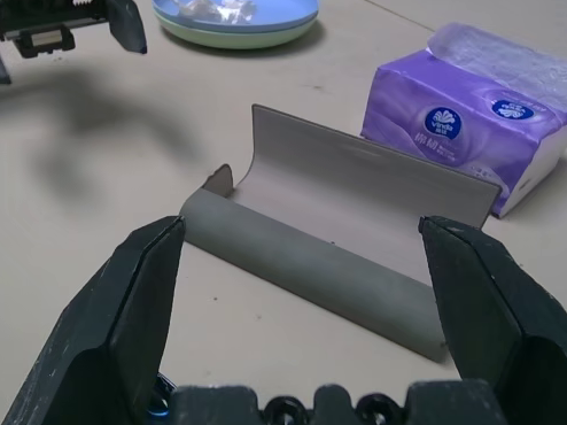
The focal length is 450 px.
Looking at this photo, what's the depth of the pale green plate at (238, 30)? ~44.1 centimetres
What is the distance between the camera and the point at (253, 268)? ~24.6 centimetres
Figure out whether the point at (247, 68) or the point at (246, 355) is nearer the camera. The point at (246, 355)
Does the camera see the point at (519, 183) at a greater distance than the point at (93, 124)? True or false? False
What's the depth of the point at (381, 271) in this frame? ~22.1 centimetres
Depth of the point at (511, 77) from the viewer? ~30.6 centimetres
Say how far the point at (511, 77) is from the pale green plate at (238, 30). ~25.5 centimetres
